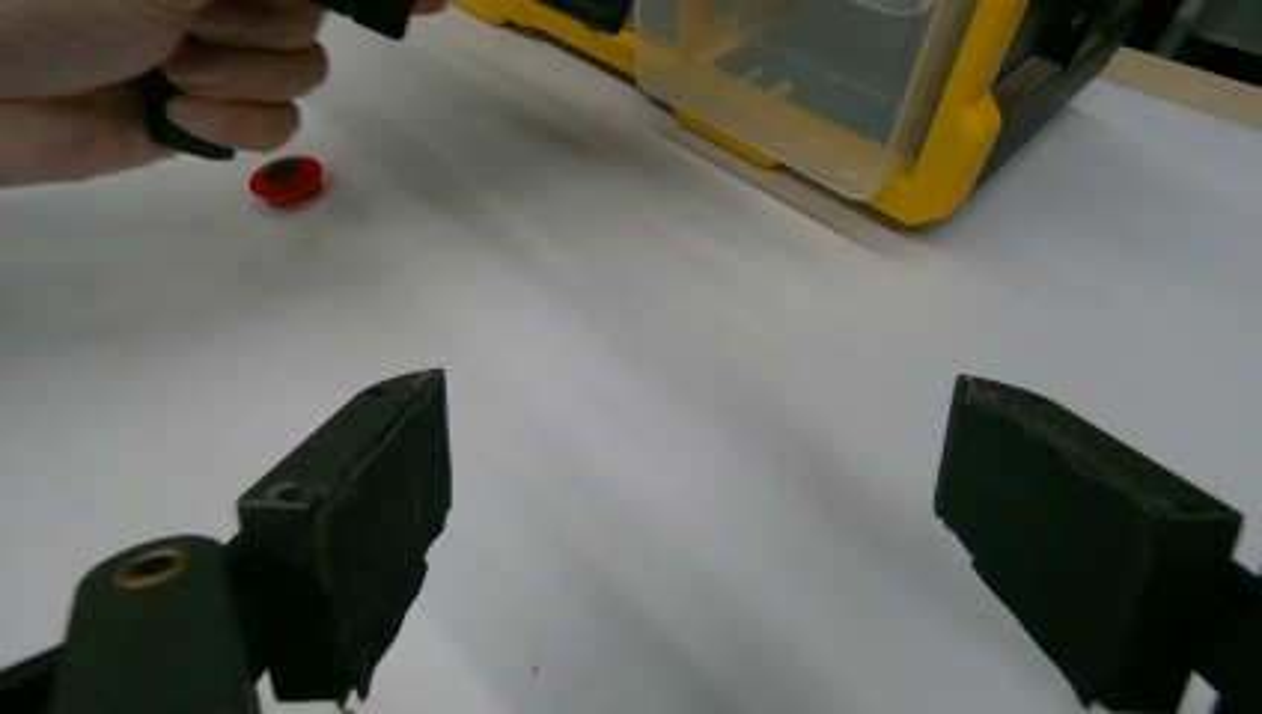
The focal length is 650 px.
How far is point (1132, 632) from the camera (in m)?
0.067
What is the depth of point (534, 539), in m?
0.177
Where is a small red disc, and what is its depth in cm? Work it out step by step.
Location: (287, 182)
Opposite edges: (259, 195), (321, 164)
Apparent size = √((321 − 259)² + (195 − 164)²) = 69 px
Actual size ≈ 2.8 cm
Distance = focal length × actual size / apparent size = 650 × 2.8 / 69 = 26.4 cm
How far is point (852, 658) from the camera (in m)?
0.156
